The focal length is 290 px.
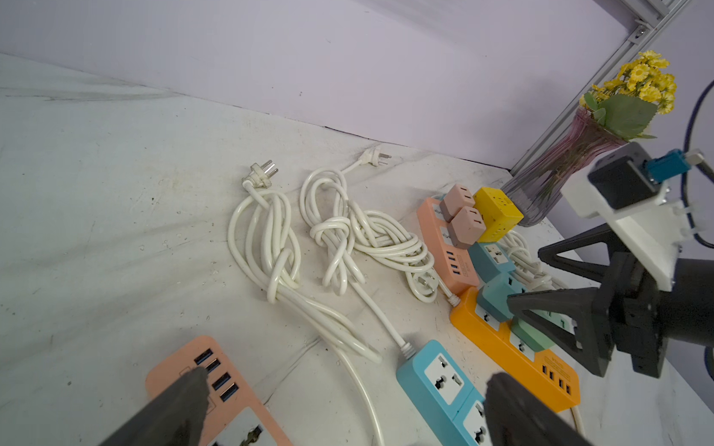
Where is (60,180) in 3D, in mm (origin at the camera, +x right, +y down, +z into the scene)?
(-298, -40, 282)

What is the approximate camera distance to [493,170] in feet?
2.597

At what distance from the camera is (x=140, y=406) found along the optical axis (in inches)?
7.92

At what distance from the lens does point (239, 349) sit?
0.252m

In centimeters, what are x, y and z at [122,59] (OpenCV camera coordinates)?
(-32.4, -21.2, 39.2)

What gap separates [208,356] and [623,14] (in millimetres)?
875

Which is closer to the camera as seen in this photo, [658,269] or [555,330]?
[658,269]

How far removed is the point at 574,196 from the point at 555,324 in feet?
0.419

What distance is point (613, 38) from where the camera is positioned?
2.017ft

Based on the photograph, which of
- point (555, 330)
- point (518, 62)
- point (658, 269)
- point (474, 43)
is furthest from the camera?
point (518, 62)

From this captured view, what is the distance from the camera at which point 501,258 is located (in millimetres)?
462

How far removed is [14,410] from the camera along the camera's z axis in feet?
0.576

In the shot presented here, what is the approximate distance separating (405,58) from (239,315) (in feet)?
1.541

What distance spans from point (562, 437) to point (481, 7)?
23.22 inches

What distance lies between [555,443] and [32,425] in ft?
0.925

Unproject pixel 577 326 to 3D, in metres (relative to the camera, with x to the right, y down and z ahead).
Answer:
(0.189, 0.084, 0.250)

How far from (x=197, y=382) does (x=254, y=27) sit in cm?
45.8

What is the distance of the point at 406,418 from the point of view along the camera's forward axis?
0.273 metres

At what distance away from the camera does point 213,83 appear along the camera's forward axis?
1.465 ft

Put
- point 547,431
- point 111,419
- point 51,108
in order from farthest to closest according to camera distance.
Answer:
point 51,108, point 111,419, point 547,431

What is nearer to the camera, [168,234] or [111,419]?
[111,419]

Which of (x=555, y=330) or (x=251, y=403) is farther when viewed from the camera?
(x=555, y=330)

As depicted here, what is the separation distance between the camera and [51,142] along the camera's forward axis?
0.305 meters
